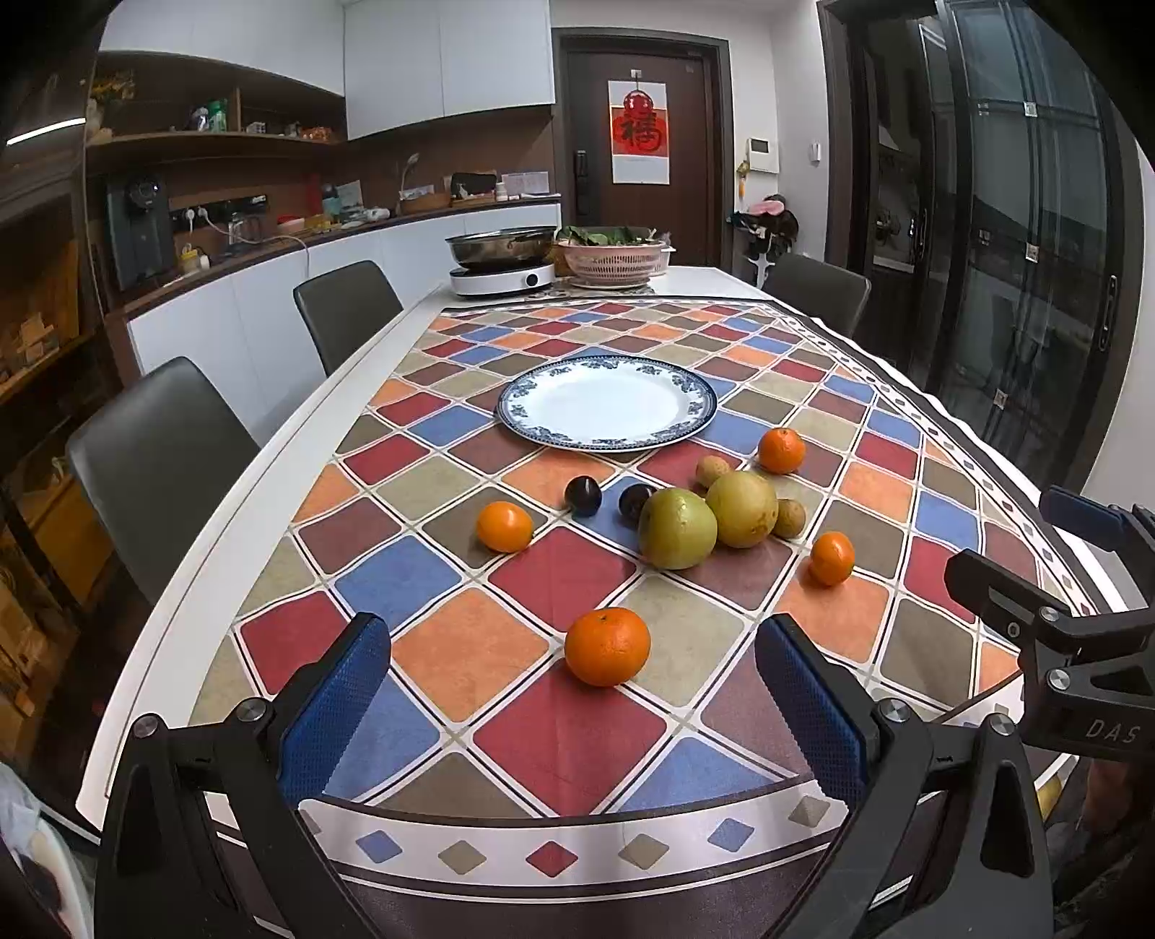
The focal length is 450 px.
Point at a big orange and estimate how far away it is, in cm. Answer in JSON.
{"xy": [607, 643], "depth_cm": 19.1}
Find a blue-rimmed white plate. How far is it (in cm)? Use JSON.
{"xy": [587, 402], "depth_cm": 44.8}
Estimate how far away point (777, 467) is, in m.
0.328
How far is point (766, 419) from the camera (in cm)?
41.5
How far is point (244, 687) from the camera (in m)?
0.191
